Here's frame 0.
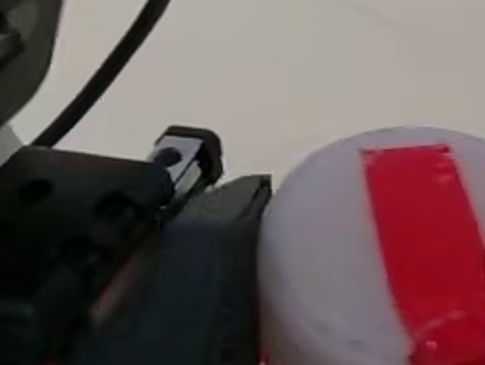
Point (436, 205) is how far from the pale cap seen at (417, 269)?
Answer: 0.009 meters
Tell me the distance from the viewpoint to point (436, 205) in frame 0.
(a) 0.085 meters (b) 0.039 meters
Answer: (a)
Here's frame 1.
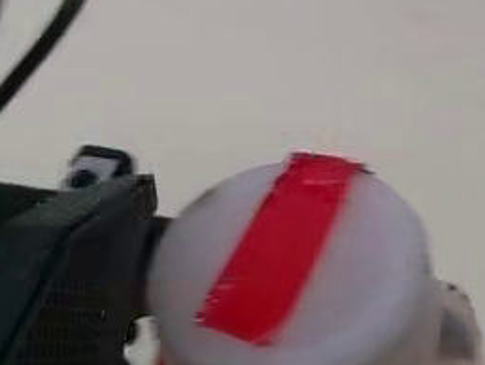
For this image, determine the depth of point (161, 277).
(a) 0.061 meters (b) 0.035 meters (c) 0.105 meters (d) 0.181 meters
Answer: (c)
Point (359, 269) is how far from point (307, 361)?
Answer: 0.014 meters
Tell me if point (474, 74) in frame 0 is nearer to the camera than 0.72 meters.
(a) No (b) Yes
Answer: (b)
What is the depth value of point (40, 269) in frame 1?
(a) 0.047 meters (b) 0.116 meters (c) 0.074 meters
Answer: (c)
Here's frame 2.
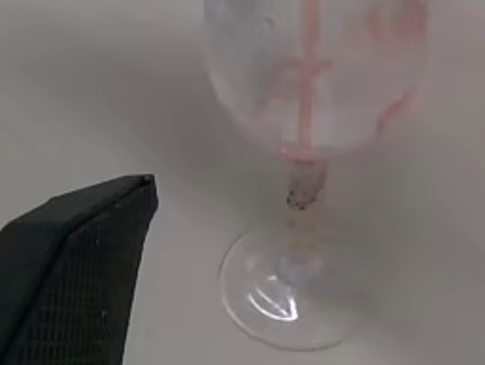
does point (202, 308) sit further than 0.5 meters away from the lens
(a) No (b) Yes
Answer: (a)
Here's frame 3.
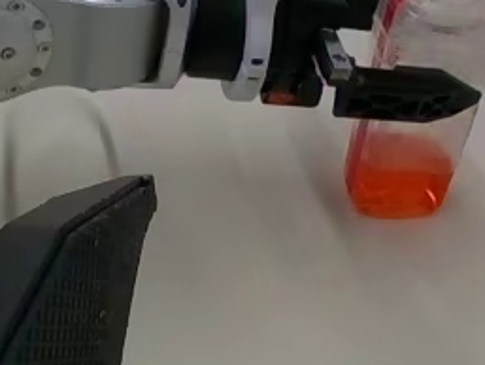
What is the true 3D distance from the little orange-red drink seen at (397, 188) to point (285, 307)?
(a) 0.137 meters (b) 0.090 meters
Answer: (b)
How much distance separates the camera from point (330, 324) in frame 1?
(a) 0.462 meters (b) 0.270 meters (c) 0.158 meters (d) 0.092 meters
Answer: (d)
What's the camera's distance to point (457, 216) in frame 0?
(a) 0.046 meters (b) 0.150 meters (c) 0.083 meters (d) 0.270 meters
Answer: (c)
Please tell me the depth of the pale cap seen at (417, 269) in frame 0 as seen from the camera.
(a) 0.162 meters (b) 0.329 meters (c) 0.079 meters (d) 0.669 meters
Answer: (c)
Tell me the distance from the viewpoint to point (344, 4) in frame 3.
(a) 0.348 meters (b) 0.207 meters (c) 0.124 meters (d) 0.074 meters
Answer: (a)
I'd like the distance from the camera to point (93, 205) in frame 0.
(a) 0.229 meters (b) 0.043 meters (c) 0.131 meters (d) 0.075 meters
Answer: (c)
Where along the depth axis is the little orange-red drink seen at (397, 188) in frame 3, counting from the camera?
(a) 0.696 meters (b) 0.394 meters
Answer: (b)
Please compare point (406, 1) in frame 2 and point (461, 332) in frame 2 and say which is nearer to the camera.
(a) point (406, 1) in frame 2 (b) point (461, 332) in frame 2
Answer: (a)
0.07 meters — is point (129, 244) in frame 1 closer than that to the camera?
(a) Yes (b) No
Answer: (b)
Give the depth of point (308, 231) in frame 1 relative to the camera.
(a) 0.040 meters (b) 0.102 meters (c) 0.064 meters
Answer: (b)
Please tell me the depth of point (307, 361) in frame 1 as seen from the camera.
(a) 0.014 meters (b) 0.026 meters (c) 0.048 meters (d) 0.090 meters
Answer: (d)
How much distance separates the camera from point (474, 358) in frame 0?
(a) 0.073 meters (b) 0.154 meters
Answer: (a)
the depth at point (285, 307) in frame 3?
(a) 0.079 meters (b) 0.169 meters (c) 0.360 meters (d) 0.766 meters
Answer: (c)
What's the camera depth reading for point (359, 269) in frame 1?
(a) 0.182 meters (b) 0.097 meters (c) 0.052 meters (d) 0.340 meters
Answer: (b)
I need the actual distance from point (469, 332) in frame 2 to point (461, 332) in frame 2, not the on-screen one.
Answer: 0.003 meters
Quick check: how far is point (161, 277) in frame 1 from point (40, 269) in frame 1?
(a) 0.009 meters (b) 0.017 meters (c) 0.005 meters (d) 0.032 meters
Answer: (d)
